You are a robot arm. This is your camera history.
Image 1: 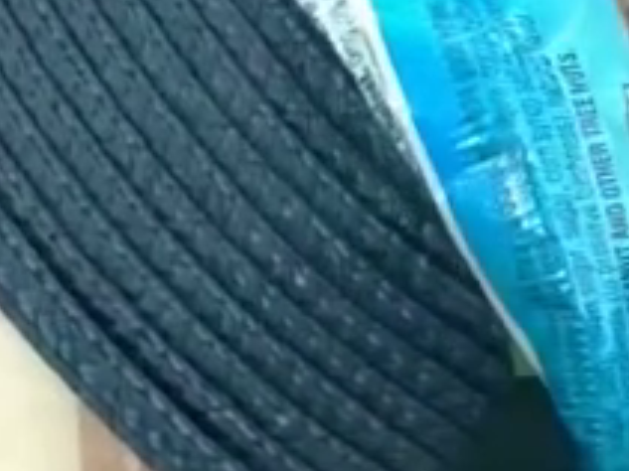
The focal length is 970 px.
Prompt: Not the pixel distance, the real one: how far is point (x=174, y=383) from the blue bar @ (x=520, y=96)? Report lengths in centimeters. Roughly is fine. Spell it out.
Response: six centimetres

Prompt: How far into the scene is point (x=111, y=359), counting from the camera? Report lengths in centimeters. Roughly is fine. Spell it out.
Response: thirteen centimetres

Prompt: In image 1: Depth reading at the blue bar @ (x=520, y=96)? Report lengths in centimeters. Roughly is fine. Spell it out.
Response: nine centimetres

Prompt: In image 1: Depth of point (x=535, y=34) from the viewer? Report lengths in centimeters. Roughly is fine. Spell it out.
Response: nine centimetres

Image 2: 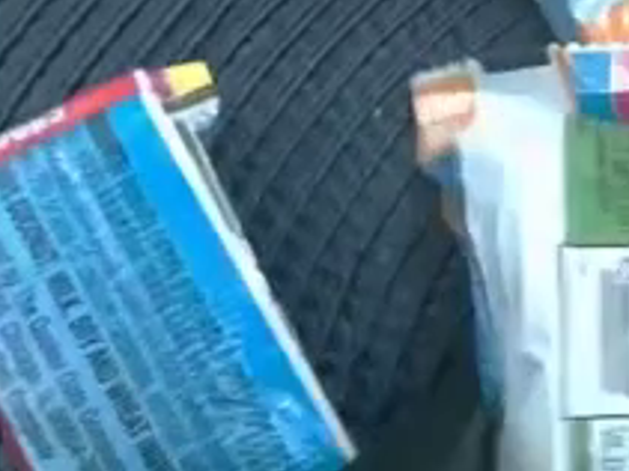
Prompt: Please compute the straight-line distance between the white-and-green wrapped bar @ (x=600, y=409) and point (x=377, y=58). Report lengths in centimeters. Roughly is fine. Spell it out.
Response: seven centimetres

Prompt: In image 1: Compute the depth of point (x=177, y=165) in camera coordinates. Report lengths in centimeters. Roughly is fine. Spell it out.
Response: thirteen centimetres

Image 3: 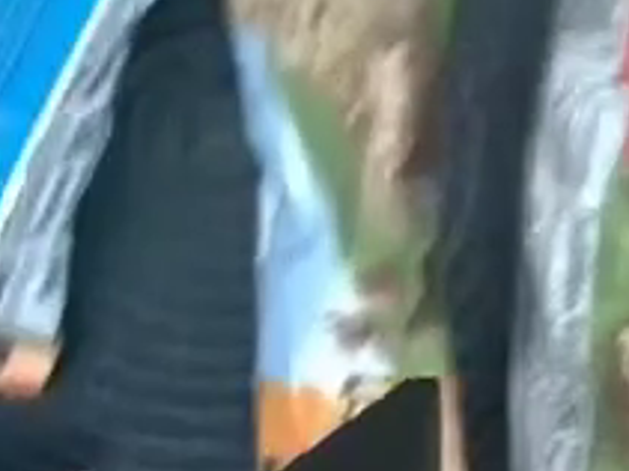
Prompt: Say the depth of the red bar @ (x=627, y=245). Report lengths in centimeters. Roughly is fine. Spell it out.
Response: fourteen centimetres

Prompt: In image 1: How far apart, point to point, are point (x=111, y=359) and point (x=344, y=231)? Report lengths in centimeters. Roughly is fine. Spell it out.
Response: three centimetres

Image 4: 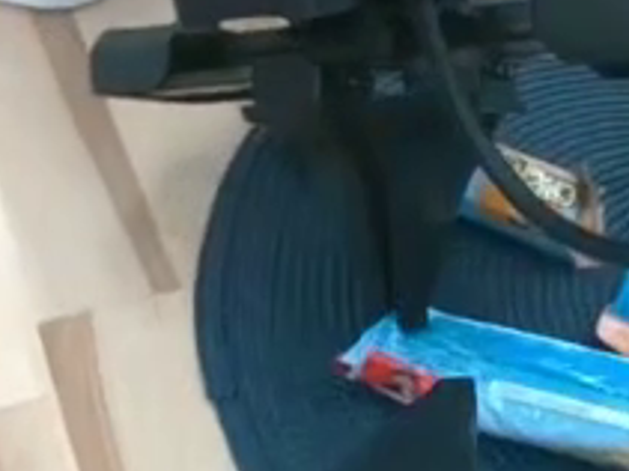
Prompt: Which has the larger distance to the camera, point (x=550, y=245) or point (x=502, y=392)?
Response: point (x=550, y=245)

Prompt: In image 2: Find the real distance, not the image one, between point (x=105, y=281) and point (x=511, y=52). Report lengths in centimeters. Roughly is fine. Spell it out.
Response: seven centimetres

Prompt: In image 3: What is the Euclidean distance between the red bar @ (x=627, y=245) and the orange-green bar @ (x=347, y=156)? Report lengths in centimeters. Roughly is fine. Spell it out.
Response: four centimetres

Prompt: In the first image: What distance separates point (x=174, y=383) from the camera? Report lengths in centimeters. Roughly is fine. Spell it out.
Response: thirteen centimetres

